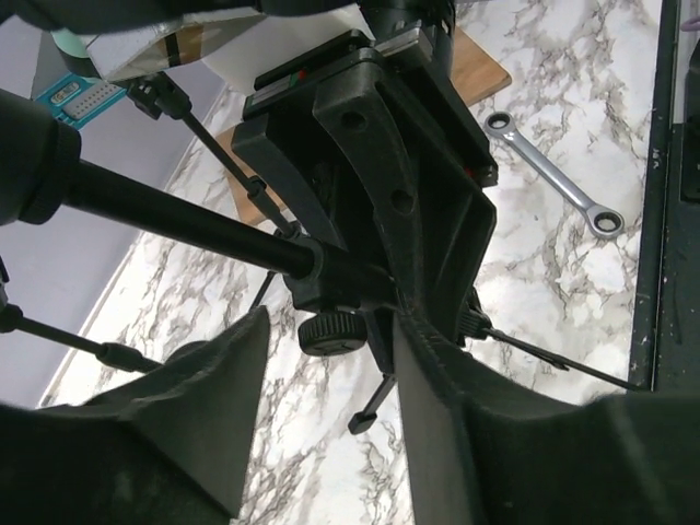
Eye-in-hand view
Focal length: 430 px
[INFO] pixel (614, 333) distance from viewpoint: 421 mm
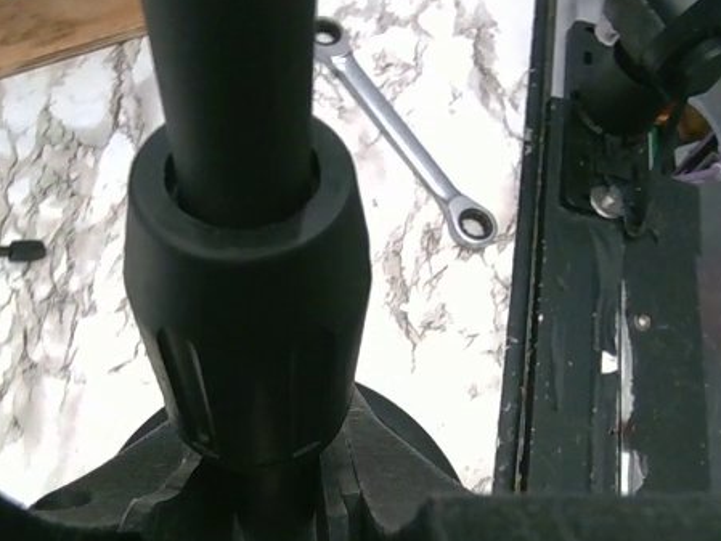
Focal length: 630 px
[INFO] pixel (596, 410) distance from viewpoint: 428 mm
